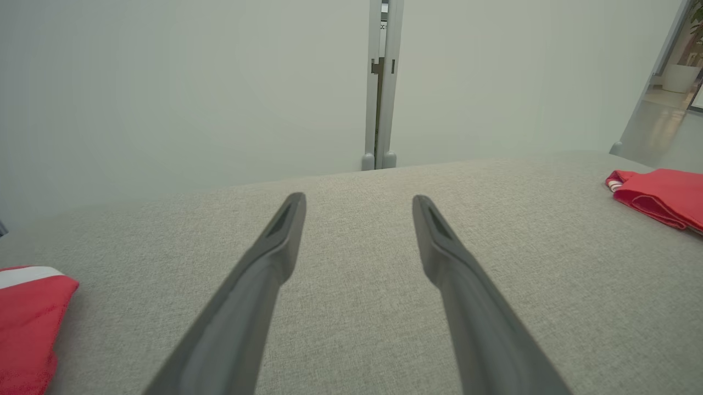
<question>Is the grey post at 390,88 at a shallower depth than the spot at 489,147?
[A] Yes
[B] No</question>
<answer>[A]</answer>
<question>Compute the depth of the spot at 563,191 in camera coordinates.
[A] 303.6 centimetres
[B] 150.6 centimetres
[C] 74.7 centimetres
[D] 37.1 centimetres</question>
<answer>[D]</answer>
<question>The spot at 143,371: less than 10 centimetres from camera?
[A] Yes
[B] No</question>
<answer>[B]</answer>
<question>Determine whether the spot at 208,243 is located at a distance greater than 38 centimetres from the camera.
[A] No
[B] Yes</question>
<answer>[A]</answer>
